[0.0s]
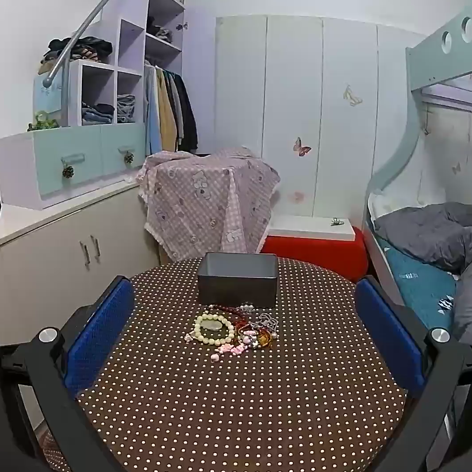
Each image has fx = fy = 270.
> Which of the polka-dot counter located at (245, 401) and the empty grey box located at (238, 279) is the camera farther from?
the empty grey box
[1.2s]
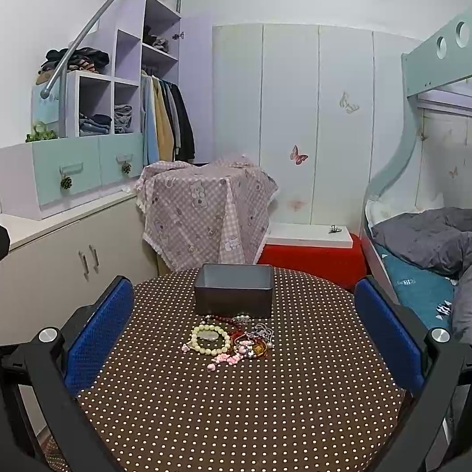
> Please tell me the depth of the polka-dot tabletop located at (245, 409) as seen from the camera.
~27.5 cm
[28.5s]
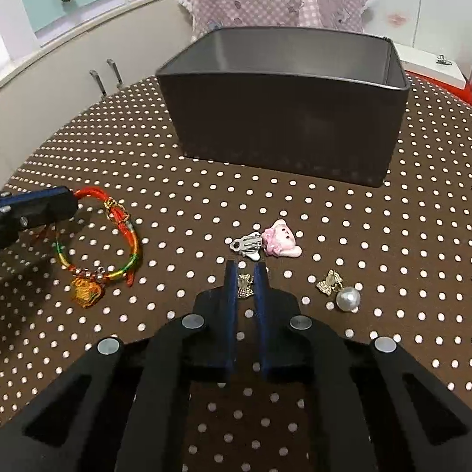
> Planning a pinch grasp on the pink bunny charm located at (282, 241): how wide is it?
~1.7 cm
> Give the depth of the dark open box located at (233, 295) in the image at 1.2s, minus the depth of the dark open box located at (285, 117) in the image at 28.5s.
32.5 cm
